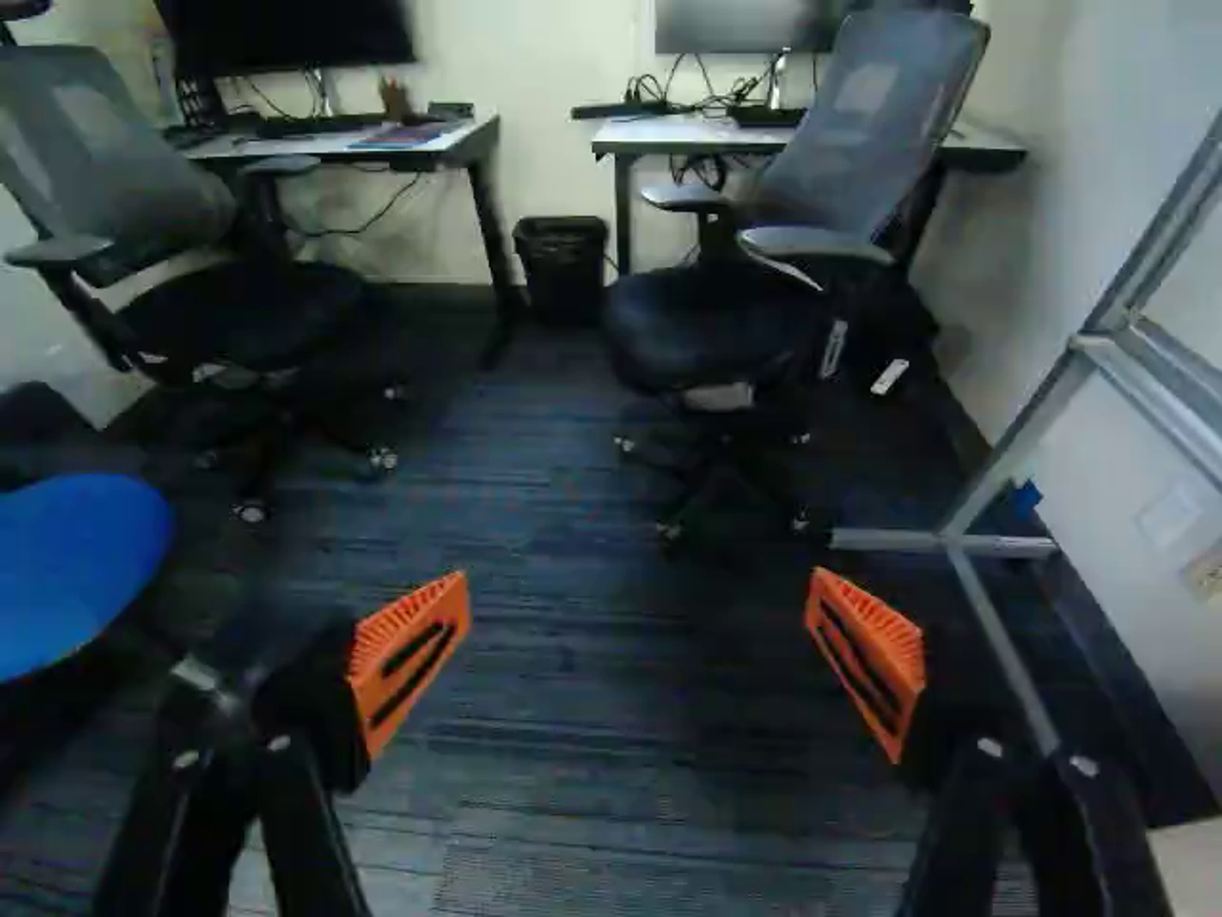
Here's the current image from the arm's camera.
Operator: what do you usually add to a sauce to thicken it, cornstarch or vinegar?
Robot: cornstarch, mixed with cold water first
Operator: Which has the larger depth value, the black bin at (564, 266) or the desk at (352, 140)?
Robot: black bin
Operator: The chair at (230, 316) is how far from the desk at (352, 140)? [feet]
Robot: 2.4
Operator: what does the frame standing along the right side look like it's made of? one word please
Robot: metal
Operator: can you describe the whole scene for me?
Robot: this is an office space with two white-topped desks against a pale wall, each with a monitor and an office chair nearby. the floor is dark striped carpet, with a rounded blue surface at the left edge and a metal frame on the right. the orange-tipped fingers of a gripper are open in the foreground.
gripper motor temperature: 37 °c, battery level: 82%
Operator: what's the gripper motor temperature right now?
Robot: the gripper motor is at 37 °c.
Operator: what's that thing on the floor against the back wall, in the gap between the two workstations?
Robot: it's a black trash bin.
